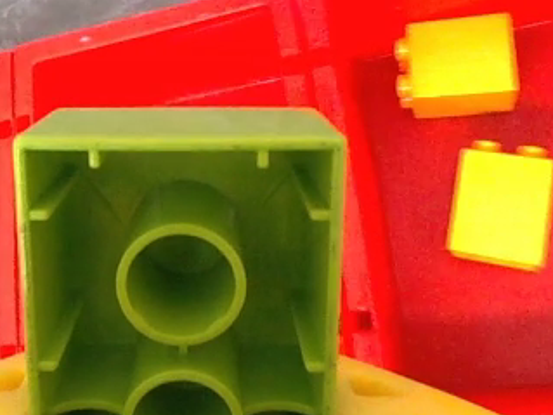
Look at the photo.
I'm wondering how far point (x=14, y=254) is from point (x=546, y=311). Use metres.
It's about 0.208 meters.
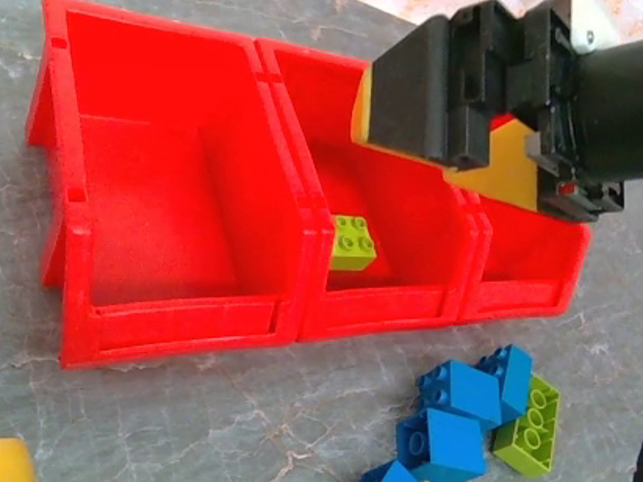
I'm wondering how far point (x=399, y=421) is from point (x=211, y=384). Use metres.
It's about 0.121 meters.
